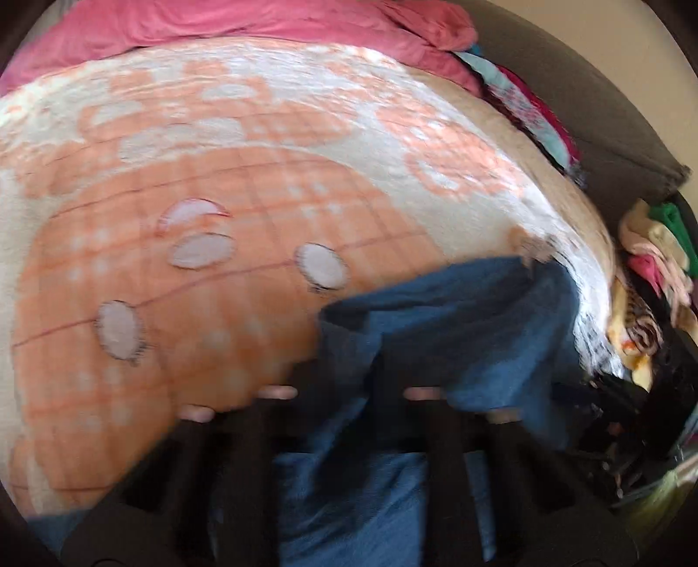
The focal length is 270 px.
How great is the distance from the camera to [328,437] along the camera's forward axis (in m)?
0.086

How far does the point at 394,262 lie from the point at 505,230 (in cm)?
15.7

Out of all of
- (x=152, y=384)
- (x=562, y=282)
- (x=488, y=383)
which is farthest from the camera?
(x=562, y=282)

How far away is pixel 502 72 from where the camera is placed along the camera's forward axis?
699 mm

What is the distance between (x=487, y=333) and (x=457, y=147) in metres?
0.271

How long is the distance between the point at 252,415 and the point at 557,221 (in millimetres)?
489

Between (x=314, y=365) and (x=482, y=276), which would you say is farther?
(x=482, y=276)

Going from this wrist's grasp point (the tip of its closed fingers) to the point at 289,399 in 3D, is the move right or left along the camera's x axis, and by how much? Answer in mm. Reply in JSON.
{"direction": "left", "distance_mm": 19}

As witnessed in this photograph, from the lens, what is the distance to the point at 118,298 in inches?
3.67

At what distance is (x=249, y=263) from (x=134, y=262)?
6.4 cm

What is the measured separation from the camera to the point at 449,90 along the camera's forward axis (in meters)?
0.579

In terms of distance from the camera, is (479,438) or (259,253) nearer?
(479,438)

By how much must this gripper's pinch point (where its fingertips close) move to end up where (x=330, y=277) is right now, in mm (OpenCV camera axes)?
(-9, -35, 14)

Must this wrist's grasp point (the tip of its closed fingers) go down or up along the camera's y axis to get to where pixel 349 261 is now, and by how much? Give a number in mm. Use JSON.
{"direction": "up", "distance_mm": 44}

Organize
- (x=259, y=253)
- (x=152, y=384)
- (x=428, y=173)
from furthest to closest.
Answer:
(x=428, y=173) → (x=259, y=253) → (x=152, y=384)

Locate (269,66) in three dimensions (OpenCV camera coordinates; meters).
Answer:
(-0.109, -0.296, 0.277)

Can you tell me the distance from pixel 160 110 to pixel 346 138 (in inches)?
7.19

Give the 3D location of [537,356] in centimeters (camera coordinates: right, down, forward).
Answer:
(11.9, 4.9, 13.3)

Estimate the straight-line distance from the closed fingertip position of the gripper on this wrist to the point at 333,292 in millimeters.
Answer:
30

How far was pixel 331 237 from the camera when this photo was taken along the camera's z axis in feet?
0.518

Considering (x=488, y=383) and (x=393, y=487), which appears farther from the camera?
(x=488, y=383)

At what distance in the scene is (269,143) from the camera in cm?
18.3

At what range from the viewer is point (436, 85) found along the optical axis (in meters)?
0.551

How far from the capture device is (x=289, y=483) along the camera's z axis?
74 mm

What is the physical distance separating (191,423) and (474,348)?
0.126m

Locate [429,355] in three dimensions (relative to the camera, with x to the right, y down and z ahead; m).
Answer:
(0.038, 0.036, 0.118)

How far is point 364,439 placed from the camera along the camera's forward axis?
9.4 cm
